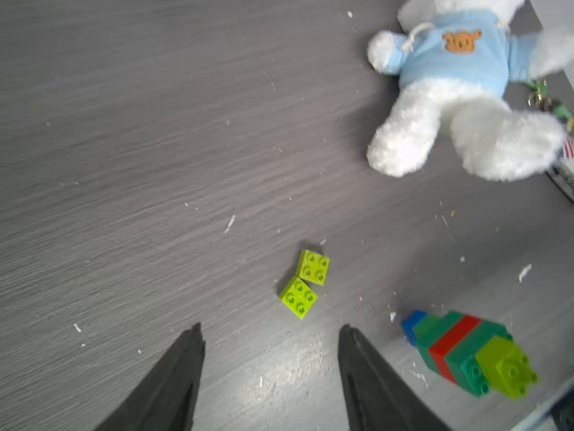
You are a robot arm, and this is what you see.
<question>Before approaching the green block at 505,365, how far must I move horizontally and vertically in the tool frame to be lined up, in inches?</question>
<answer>Shift 8.0 in right and 4.6 in down.</answer>
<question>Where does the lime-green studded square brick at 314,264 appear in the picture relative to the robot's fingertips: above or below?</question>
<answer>The lime-green studded square brick at 314,264 appears above the robot's fingertips in the picture.</answer>
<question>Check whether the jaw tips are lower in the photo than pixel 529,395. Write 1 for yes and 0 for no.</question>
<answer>0.</answer>
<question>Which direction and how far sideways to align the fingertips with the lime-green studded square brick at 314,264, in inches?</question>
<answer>It comes to 2.2 in right.</answer>
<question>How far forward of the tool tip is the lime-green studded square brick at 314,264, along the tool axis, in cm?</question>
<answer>About 16.6 cm, forward only.</answer>
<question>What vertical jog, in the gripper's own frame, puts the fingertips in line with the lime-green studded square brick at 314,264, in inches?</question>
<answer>Go 3.9 in down.</answer>
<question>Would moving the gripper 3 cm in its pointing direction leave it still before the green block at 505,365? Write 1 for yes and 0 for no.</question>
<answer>1</answer>
